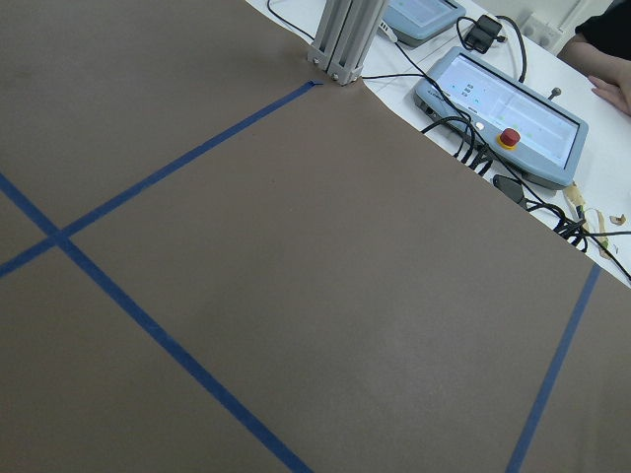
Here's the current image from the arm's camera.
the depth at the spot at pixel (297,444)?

I'd say 32.9 centimeters.

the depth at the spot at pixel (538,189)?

I'd say 74.6 centimeters.

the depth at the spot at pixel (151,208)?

I'd say 40.5 centimeters.

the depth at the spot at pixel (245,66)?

I'd say 55.1 centimeters.

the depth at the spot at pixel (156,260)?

I'd say 37.8 centimeters.

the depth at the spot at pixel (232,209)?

I'd say 42.9 centimeters.

